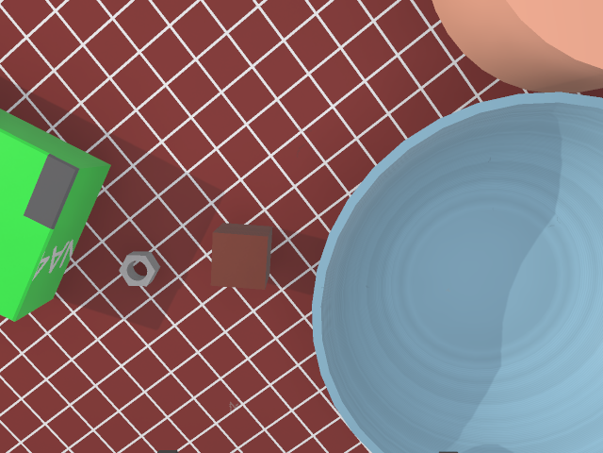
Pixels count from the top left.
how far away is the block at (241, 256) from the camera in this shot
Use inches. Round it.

7 inches

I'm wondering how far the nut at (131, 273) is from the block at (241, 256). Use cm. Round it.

5 centimeters

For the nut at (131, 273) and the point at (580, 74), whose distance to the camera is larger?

the nut at (131, 273)

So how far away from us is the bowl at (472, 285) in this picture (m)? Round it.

0.19 meters

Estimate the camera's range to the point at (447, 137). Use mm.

147 millimeters

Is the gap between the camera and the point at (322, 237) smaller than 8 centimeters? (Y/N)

N

